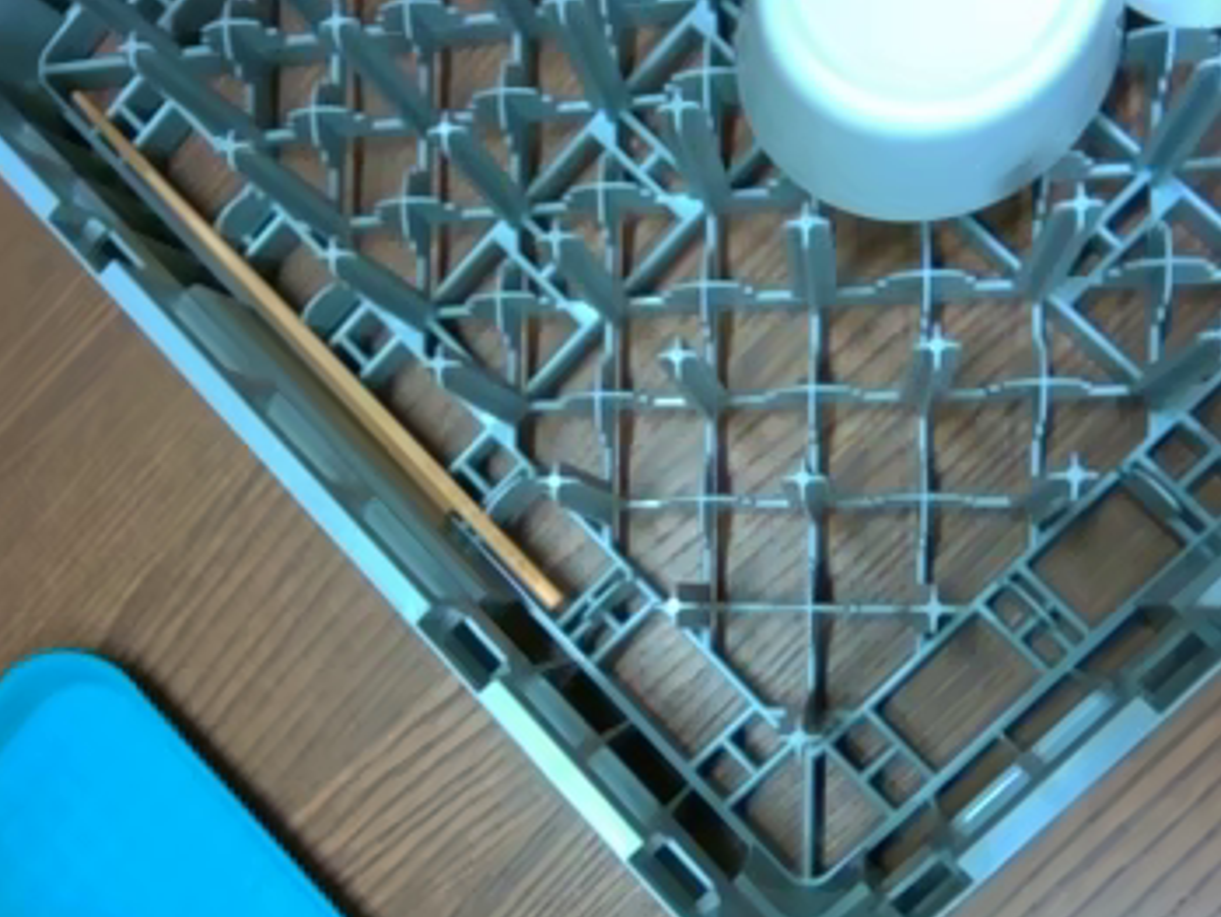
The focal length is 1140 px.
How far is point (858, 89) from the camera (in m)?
0.32
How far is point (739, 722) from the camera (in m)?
0.41
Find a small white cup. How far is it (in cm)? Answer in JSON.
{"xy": [914, 96], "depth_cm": 31.5}
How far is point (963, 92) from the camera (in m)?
0.31
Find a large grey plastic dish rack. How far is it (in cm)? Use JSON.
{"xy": [806, 817], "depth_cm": 40.0}
